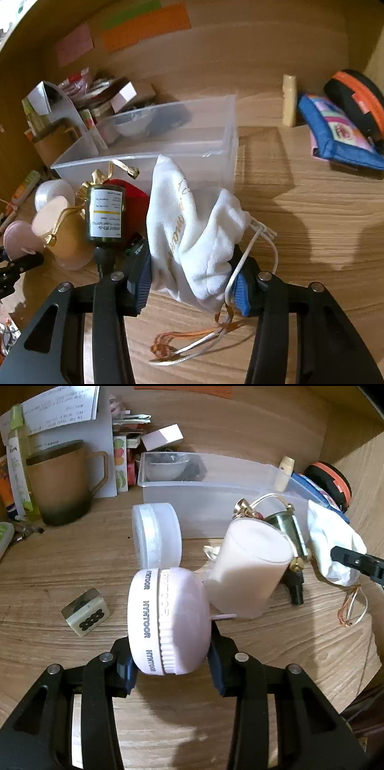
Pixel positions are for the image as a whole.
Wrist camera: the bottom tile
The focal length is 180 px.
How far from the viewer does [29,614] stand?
11.1 centimetres

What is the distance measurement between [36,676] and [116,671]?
8.7cm

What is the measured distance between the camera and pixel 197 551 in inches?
7.70

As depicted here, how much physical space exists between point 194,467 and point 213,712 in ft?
1.094

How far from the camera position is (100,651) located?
109mm

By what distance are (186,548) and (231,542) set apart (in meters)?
0.082

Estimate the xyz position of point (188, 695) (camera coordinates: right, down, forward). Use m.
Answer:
(0.000, 0.077, 0.101)

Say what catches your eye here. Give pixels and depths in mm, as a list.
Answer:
- pink round case [169, 622]: 69 mm

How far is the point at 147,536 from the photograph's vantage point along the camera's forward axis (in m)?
0.124

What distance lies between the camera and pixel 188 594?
78 millimetres

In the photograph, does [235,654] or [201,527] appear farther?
[201,527]

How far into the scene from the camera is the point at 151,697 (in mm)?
96

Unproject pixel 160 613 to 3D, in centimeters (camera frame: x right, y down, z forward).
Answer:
(-1.3, 1.4, 7.1)

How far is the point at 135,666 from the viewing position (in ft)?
0.248

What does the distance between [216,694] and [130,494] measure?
0.980 ft

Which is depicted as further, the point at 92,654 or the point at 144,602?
the point at 92,654

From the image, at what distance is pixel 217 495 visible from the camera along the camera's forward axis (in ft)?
0.556

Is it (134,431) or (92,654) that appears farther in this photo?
(134,431)
